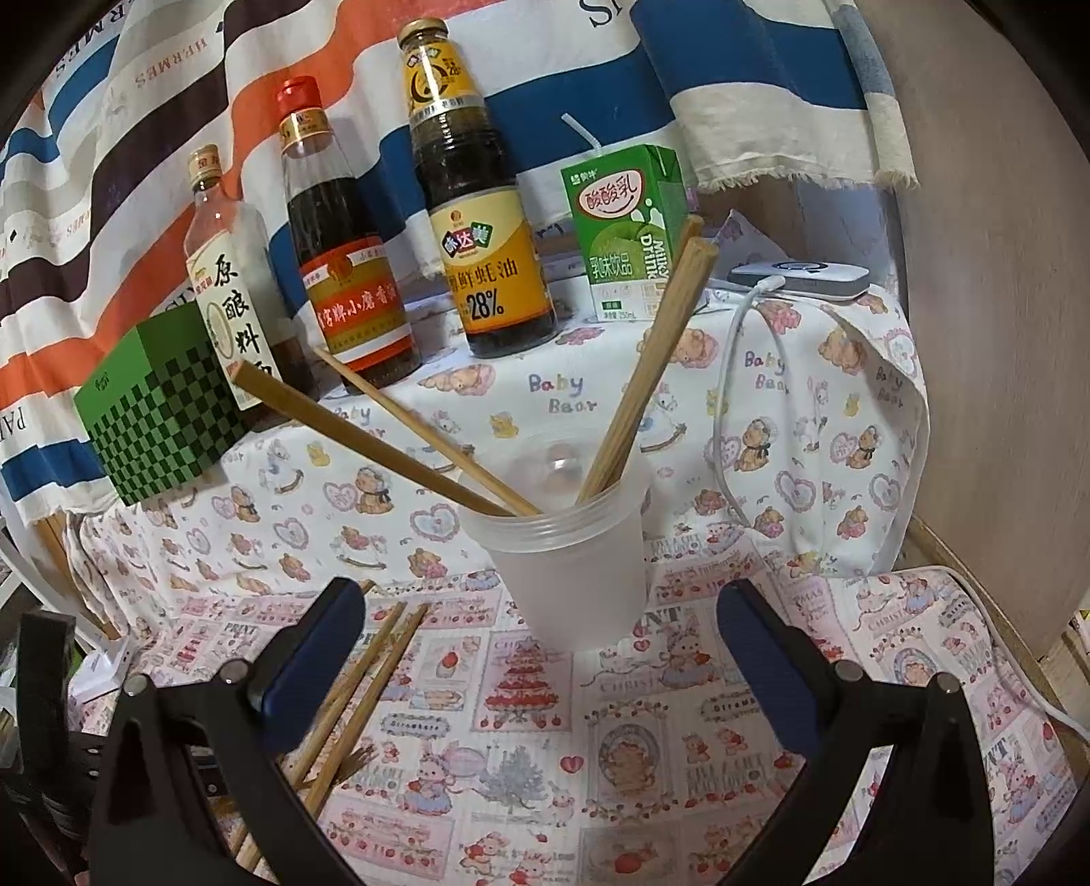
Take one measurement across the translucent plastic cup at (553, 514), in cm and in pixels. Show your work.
Physical size ≈ 12.4 cm
Endpoints: (550, 647), (555, 437)
Apparent size = √((555 − 550)² + (647 − 437)²) = 210 px
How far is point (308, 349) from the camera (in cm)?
29.4
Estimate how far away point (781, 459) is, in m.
0.252
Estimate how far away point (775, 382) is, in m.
0.229
